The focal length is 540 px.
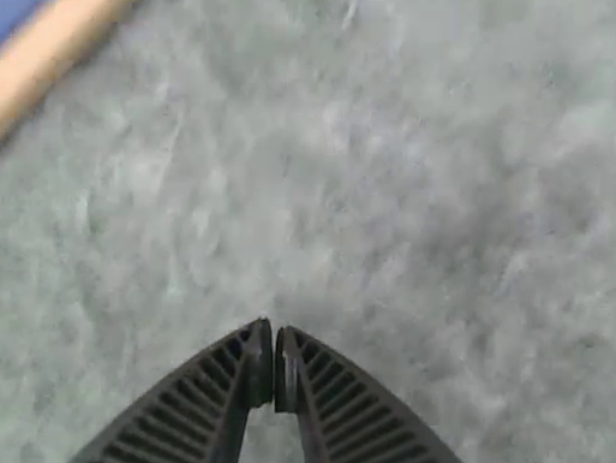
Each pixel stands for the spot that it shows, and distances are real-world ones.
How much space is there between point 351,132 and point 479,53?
0.051 m

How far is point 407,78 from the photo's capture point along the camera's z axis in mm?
163

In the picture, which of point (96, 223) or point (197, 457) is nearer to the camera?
point (197, 457)

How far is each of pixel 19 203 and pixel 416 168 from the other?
105 mm

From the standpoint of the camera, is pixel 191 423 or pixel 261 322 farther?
pixel 261 322

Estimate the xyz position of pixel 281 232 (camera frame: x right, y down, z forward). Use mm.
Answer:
(-7, 0, 145)

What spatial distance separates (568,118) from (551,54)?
2.1 centimetres

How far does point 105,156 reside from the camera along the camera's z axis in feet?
0.458

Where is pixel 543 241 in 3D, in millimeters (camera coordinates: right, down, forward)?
(71, 3, 162)

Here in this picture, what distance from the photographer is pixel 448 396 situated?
0.485 ft

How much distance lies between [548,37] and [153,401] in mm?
160

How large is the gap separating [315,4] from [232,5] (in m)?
0.024

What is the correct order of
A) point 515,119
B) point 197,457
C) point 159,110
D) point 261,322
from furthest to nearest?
point 515,119, point 159,110, point 261,322, point 197,457

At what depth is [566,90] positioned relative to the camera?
17.3cm

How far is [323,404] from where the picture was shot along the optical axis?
0.340 ft

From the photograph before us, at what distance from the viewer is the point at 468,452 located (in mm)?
146

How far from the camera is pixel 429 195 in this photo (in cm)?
15.7

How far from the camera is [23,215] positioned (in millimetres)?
133

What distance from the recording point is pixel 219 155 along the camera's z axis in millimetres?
146

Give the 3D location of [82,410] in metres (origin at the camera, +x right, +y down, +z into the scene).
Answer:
(-0.054, 0.042, 0.128)

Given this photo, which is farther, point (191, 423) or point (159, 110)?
point (159, 110)

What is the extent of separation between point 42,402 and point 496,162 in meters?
0.139

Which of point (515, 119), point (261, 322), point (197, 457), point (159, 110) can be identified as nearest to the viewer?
point (197, 457)
